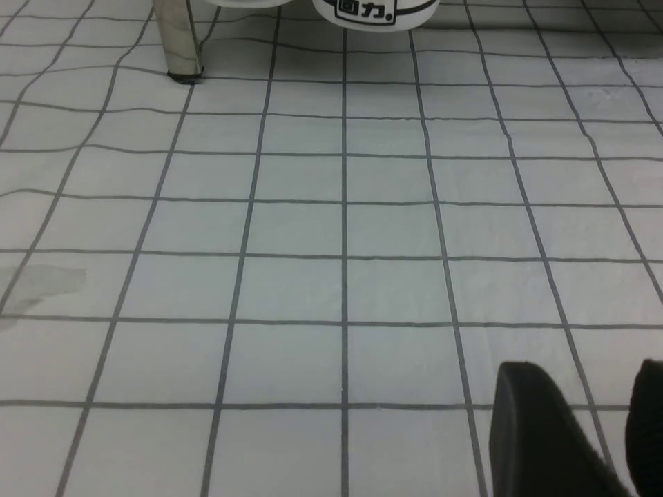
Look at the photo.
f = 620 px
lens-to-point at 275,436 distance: 21cm
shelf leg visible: Yes
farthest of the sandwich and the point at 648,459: No sandwich visible
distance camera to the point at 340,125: 34cm
